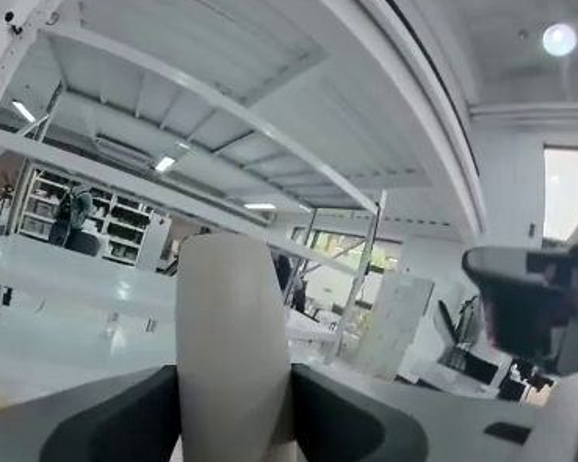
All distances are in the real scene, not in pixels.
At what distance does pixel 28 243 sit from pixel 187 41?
6.571 ft

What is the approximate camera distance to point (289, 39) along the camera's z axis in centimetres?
157.6

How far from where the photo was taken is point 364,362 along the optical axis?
3.971 m

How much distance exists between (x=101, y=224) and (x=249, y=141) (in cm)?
493.9

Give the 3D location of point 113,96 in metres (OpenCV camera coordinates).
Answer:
(-0.822, -0.703, 0.895)

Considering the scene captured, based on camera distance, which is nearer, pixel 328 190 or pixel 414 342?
pixel 328 190

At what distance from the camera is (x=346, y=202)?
162.5cm

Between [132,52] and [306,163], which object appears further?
[306,163]

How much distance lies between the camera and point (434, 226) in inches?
170.11

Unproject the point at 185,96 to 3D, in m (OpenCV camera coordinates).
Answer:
(-0.384, -0.549, 0.824)

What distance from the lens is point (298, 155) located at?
43.21 inches

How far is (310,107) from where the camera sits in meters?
2.342

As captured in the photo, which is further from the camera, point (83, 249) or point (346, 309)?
point (83, 249)

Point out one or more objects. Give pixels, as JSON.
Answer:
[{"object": "cream telephone handset", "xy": [232, 375]}]

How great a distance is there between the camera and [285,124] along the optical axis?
9.085ft

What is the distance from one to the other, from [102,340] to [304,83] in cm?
222.9

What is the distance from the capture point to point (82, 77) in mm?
718

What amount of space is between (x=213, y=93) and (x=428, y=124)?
1.767 meters
